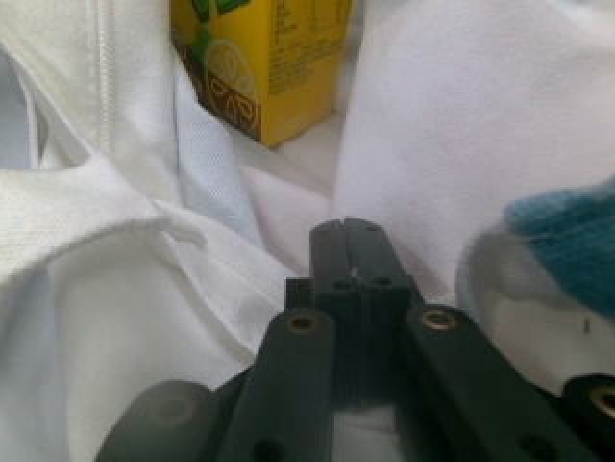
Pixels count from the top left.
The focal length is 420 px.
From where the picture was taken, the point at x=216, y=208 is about 12.2 centimetres away.
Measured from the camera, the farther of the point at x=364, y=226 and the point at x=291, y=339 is the point at x=364, y=226.
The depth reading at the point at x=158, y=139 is 11.3 centimetres.
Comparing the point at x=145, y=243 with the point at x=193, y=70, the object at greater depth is the point at x=193, y=70.
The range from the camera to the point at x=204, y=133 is 12.1 centimetres.
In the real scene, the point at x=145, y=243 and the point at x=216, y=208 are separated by 2.2 centimetres, point to point.
